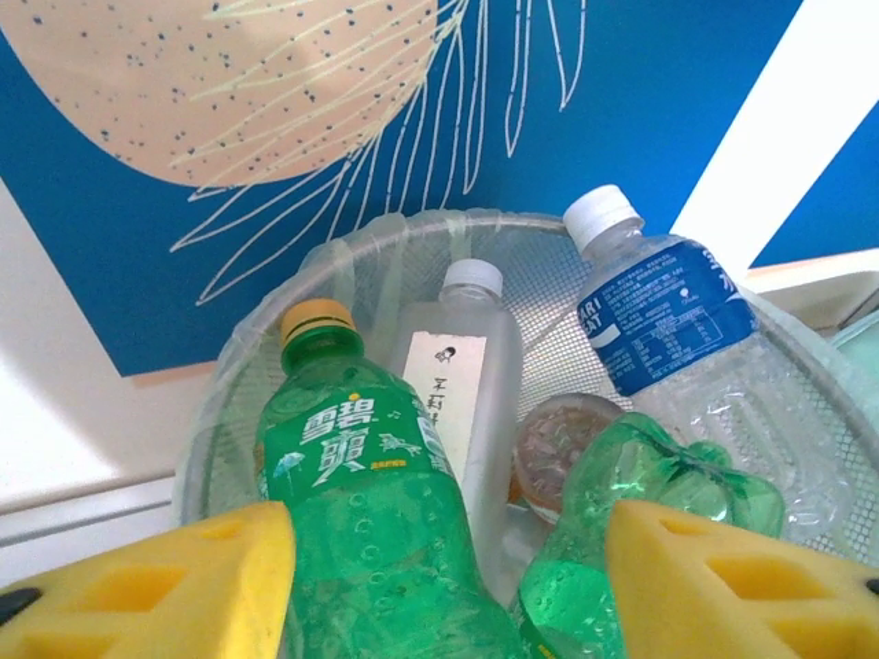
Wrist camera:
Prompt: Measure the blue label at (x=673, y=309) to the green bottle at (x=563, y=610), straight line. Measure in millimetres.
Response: Around 118 millimetres.

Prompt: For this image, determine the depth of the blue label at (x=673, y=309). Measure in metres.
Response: Around 0.211 metres.

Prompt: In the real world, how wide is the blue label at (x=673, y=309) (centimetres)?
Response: Around 6.1 centimetres.

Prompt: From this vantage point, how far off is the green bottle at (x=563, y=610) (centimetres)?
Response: Around 16.4 centimetres.

